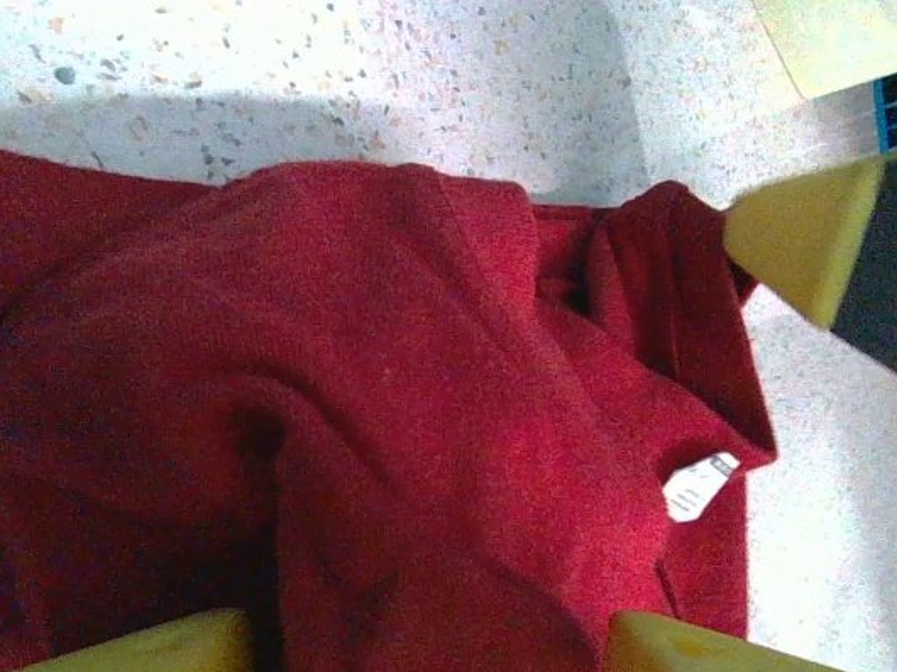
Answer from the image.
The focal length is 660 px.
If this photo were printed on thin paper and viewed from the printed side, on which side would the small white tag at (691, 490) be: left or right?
right
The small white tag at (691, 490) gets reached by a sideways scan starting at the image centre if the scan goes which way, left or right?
right
